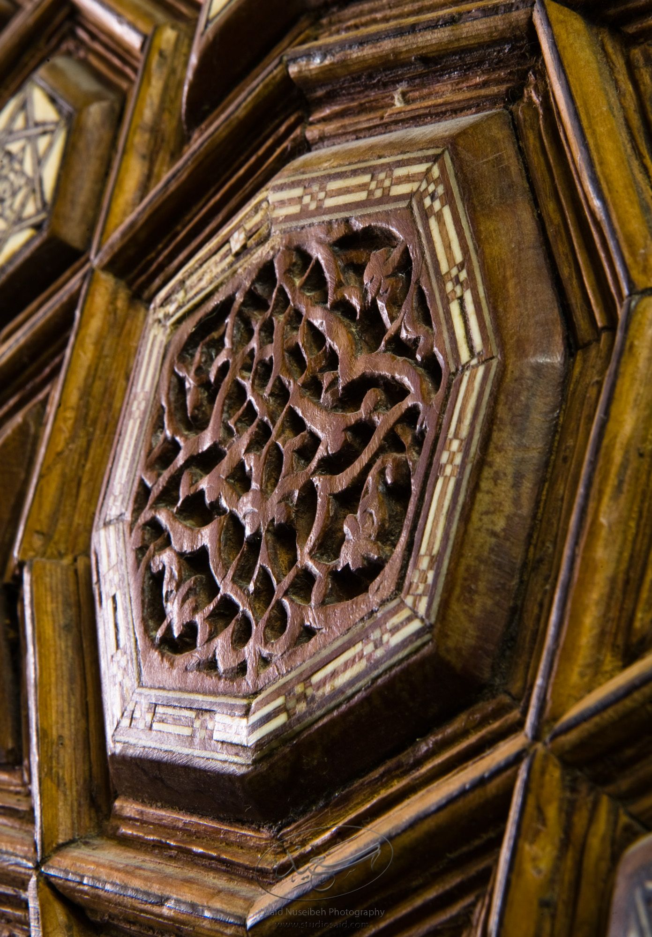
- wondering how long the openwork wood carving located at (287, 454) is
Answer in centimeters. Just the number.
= 7.3
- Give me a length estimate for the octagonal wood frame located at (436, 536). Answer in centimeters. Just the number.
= 10.8
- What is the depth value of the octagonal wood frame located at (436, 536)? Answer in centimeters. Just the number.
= 19.3
